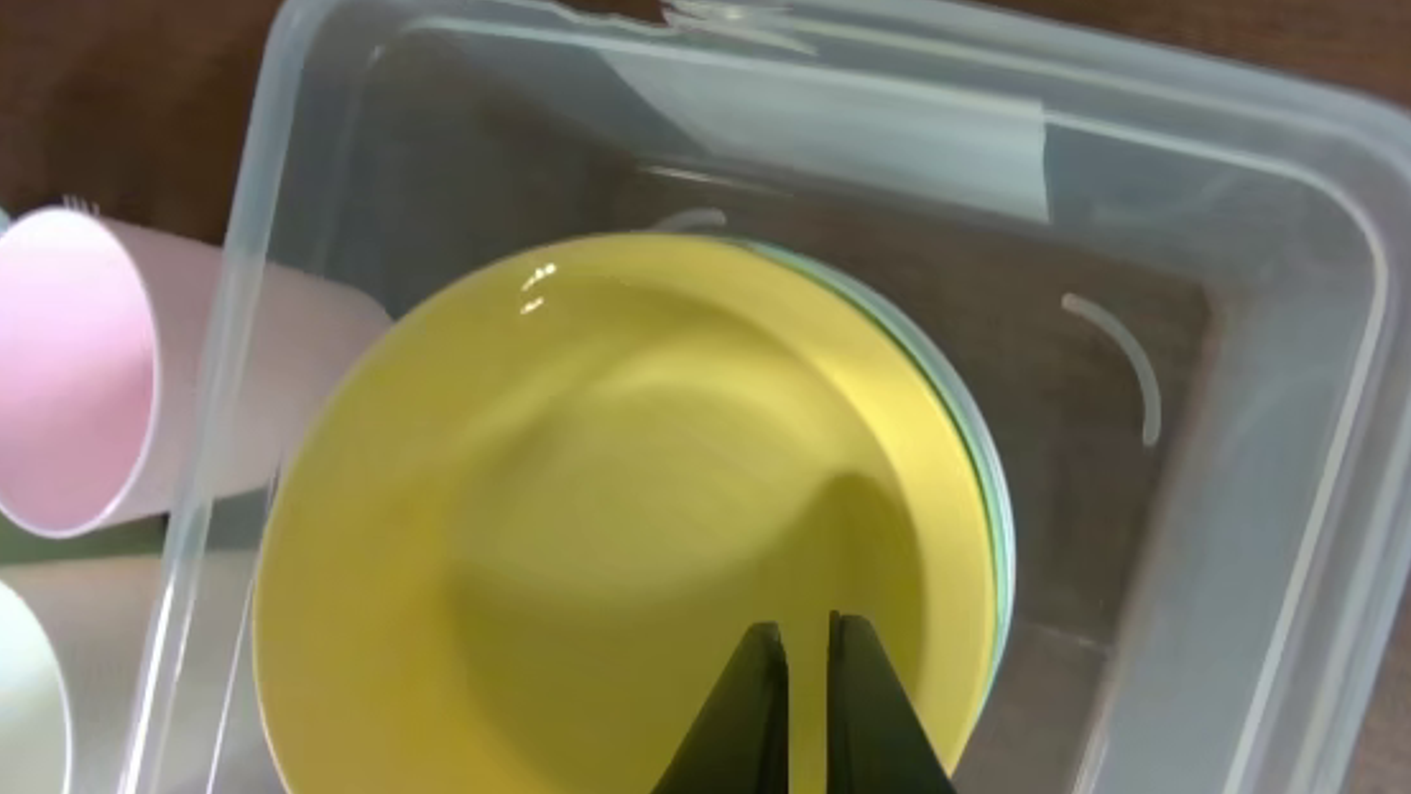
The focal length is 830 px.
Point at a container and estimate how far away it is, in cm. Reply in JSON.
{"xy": [1006, 159], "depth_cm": 13.7}
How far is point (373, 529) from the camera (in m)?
0.143
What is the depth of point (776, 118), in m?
0.155
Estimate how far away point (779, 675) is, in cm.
7.9
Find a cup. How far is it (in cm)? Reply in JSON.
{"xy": [93, 284], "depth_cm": 21.5}
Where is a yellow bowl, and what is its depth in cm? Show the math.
Pixel: (631, 463)
Endpoints: (269, 529), (986, 529)
Size in pixels = 986 - 269 = 717 px
Actual size ≈ 11.5 cm
Depth = focal length · actual size / size in pixels = 830 · 11.5 / 717 = 13.3 cm
